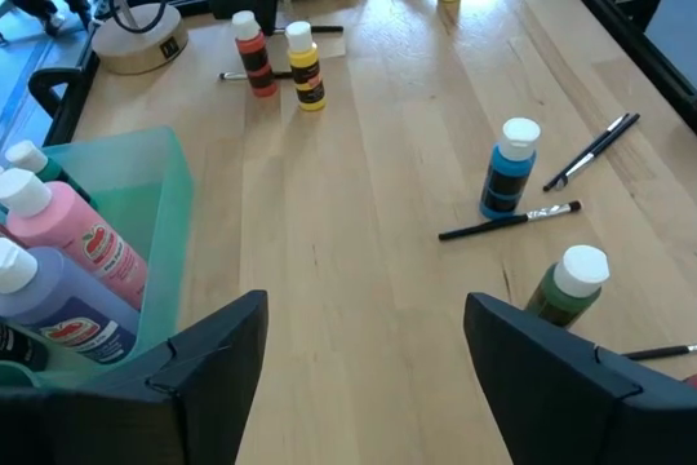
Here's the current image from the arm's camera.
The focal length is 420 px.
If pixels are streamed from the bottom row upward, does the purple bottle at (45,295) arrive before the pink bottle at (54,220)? Yes.
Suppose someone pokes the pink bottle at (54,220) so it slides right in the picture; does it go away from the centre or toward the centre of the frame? Toward the centre.
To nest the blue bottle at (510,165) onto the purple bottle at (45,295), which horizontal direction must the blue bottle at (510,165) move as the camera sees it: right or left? Left.
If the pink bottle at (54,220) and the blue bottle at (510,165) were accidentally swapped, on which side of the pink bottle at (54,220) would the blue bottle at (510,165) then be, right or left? Left.
